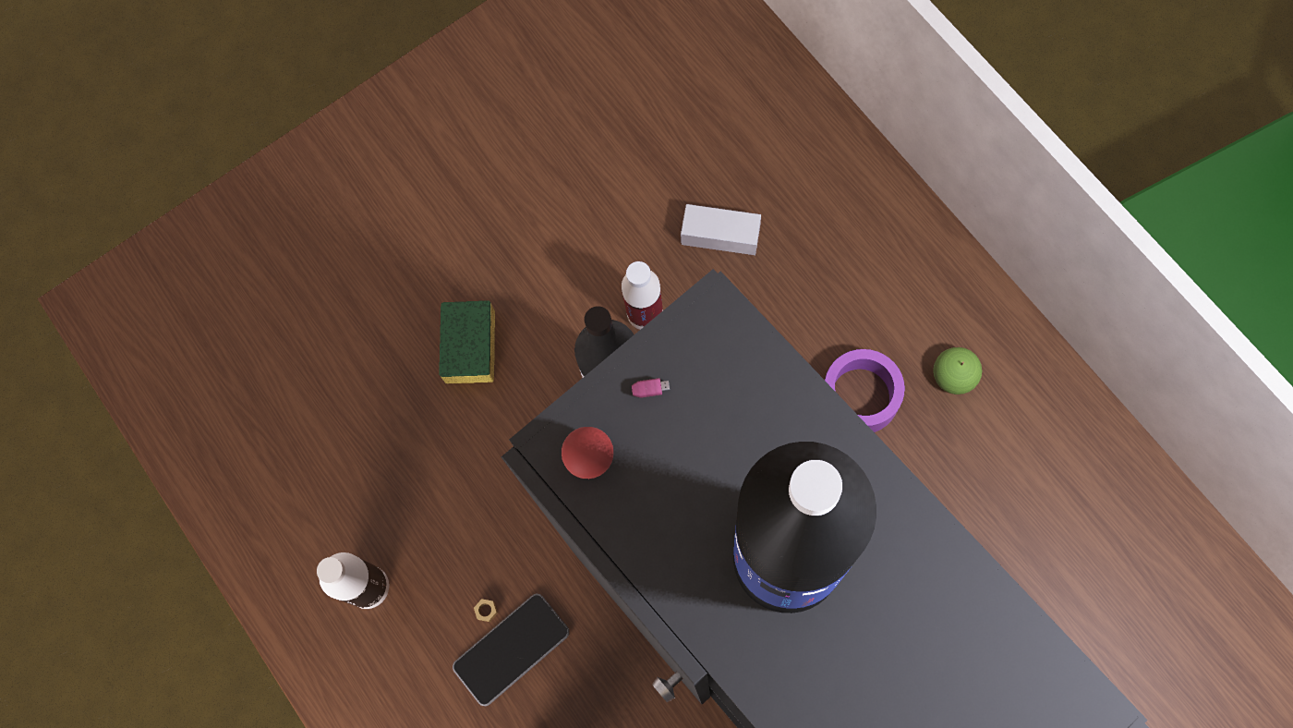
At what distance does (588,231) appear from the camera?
5.832 ft

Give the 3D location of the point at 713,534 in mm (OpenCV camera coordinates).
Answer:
(55, 139, 1047)

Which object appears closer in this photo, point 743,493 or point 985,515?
point 743,493

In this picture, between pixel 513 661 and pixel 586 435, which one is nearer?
pixel 586 435

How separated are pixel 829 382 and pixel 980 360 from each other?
0.213m

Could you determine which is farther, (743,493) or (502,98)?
(502,98)

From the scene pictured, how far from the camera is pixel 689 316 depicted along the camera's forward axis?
1.100m

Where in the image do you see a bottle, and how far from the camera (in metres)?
(801,525), 0.766 metres

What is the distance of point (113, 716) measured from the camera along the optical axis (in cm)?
246.6

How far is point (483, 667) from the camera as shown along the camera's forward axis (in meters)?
1.610

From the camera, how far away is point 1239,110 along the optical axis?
269.9cm

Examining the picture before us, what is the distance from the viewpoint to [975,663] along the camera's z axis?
1.007 metres

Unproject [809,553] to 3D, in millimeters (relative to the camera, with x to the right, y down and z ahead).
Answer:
(100, 116, 785)

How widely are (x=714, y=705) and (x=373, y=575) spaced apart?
0.452 meters

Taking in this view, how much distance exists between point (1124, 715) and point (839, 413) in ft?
1.053

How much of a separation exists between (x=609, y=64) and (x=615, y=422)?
35.86 inches

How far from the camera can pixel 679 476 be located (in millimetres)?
1062

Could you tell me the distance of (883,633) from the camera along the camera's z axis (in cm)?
101.7
